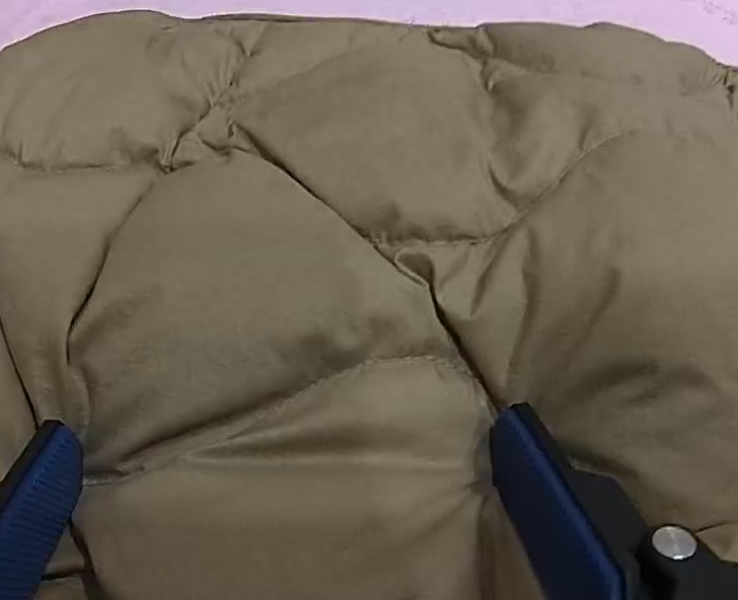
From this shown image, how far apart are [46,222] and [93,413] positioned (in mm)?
48

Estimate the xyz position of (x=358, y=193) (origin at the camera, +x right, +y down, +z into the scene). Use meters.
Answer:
(-0.002, -0.023, 0.134)

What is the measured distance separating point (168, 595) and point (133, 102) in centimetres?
12.4

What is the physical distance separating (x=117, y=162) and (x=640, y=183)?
0.409ft

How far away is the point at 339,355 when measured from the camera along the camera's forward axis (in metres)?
0.114

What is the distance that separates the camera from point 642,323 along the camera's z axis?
10.9 cm

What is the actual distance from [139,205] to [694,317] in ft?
0.391

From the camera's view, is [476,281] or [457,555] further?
[476,281]

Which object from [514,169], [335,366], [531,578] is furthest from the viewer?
[514,169]

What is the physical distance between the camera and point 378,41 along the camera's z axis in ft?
0.616

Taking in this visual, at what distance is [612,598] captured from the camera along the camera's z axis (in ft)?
0.228

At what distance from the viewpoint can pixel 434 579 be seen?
95 mm

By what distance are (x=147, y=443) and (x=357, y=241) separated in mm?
57

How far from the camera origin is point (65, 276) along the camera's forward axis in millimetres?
119

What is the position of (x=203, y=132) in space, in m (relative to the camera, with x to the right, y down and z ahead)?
(-0.042, -0.043, 0.153)

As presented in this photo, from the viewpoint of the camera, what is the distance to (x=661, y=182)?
0.417 ft

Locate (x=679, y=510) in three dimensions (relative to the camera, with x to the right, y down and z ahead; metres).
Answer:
(0.055, 0.037, 0.095)

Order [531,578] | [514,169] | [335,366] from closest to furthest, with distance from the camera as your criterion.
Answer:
[531,578] → [335,366] → [514,169]

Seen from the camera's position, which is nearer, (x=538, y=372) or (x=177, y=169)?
(x=538, y=372)

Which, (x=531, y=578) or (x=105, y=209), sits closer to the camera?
(x=531, y=578)

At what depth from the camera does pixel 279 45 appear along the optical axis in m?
0.186

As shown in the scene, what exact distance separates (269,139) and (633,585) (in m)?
0.124

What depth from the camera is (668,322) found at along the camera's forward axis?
4.22 inches
